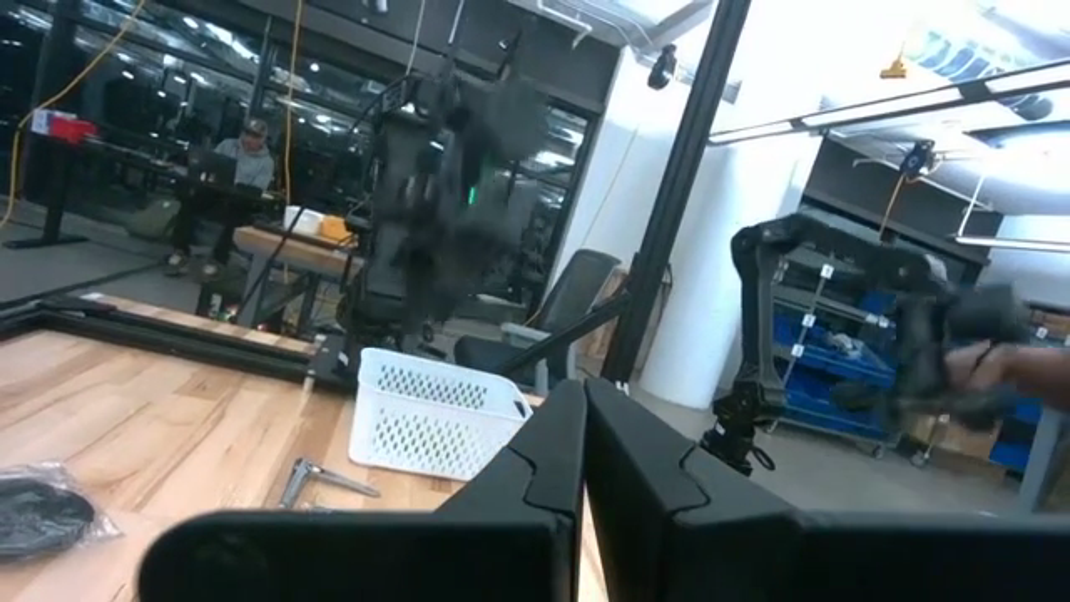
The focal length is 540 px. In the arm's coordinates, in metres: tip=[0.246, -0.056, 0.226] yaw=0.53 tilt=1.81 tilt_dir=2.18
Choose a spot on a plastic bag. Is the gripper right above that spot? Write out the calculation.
Plastic bag: at (54, 520)
Where the gripper would land: below the picture
Gap right in the picture ≈ -0.273 m
Gap up in the picture ≈ 0.230 m
Picture right, in the arm's axes = (cos(yaw), sin(yaw)) = (cos(0.53), sin(0.53)) = (0.863, 0.506)
Picture up, in the arm's axes = (-sin(yaw), cos(yaw)) = (-0.506, 0.863)
Move = gap right × picture right + gap up × picture up = -0.273 × (0.863, 0.506) + 0.230 × (-0.506, 0.863) = (-0.352, 0.060) m
Goal = tip + move = (0.246, -0.056) + (-0.352, 0.060) = (-0.106, 0.004) m
Length of the move = √((-0.352)² + 0.060²) = 0.357 m
Lined up (within 0.02 m)? 0.357 ≥ 0.02, so no
